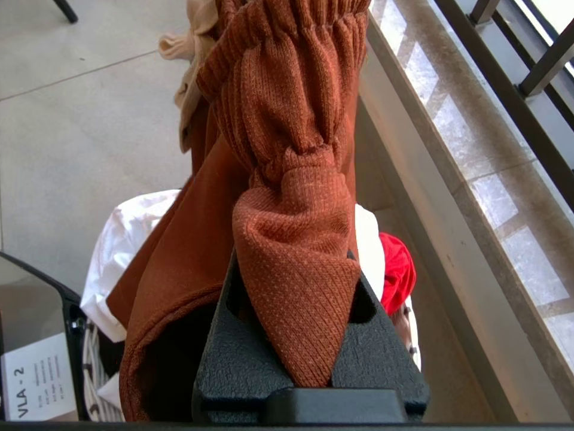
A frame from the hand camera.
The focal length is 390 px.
> Pixel (507,151) is it farther from camera than the paper label located at (30,378)? Answer yes or no.
yes
> Pixel (31,282) is it farther from camera than pixel (106,69)? Answer yes or no.
no
> Pixel (29,24) is it farther from camera than pixel (534,221)? Answer yes or no.
yes
> I'd like the distance from the camera to pixel (24,294). Roughly is fine. Say it as you would aloud.
fifty-three centimetres
> From where this photo was taken, how far away is pixel (466,107)? Roughly is fine. Say it as you would aloud.
fifty-eight centimetres
> How much is the distance from pixel (29,24) to the paper label located at (30,378)? Roughly is fine. Say it as you would aloud.
one hundred nine centimetres
> Give me the direct distance from pixel (466,107) to pixel (507,151). Roughly is fine. Say it as you would aloud.
nine centimetres
